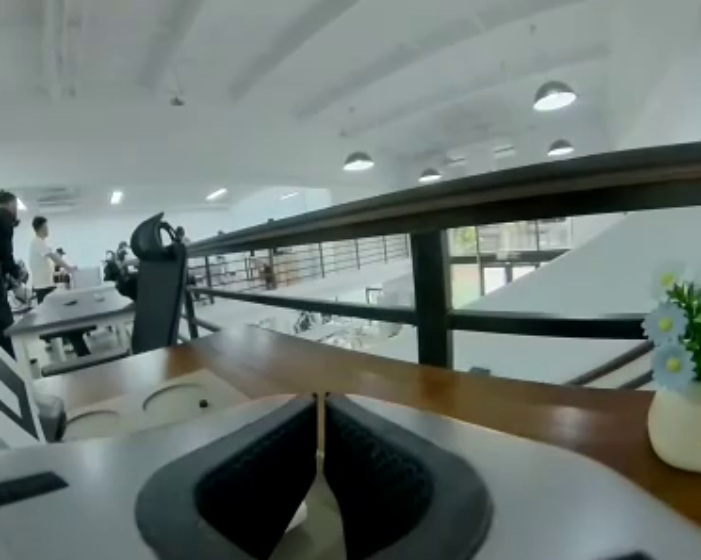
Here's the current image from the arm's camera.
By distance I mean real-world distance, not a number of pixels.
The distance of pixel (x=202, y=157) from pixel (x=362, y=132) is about 11 ft.
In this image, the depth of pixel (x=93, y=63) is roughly 7 ft.
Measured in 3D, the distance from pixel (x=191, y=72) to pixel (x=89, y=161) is 7 ft.
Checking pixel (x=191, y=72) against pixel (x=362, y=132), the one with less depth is pixel (x=191, y=72).
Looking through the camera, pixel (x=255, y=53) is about 10 ft away.
